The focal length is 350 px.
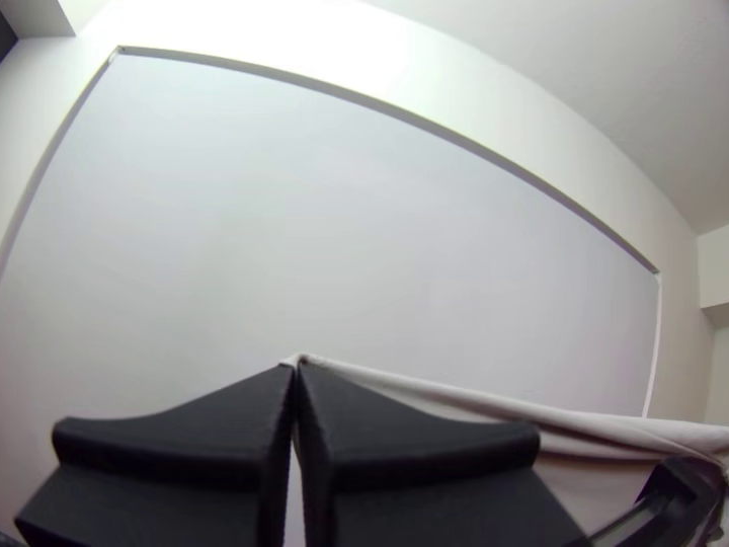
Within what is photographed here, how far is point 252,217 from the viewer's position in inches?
26.23

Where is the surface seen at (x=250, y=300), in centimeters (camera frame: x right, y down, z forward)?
(-21.4, 5.1, 63.3)

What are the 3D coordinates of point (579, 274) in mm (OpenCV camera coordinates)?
(623, -2, 864)

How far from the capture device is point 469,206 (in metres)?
0.799

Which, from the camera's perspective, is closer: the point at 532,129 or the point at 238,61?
the point at 238,61

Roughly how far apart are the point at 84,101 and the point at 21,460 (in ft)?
3.042

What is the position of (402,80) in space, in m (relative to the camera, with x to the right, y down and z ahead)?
(0.124, -0.514, 0.838)

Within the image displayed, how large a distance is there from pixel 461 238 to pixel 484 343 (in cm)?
23.8

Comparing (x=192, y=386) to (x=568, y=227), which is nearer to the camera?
(x=192, y=386)

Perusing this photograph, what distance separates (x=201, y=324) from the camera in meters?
0.599

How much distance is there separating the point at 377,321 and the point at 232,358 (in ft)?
0.945

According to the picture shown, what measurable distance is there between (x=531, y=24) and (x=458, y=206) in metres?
0.672

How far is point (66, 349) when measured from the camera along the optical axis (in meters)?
0.501

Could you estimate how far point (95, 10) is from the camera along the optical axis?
2.341ft

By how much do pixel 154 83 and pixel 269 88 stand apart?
305 millimetres

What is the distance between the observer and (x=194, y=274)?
613mm

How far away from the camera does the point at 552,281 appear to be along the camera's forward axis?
82.6 centimetres

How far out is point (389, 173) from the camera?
2.505 ft

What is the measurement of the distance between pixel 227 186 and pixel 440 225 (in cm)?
46.8

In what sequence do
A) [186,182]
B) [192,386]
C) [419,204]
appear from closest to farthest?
[192,386] → [186,182] → [419,204]

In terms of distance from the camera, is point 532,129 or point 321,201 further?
point 532,129

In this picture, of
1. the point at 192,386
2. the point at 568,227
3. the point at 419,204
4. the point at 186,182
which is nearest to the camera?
the point at 192,386

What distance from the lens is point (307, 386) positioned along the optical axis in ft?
0.249
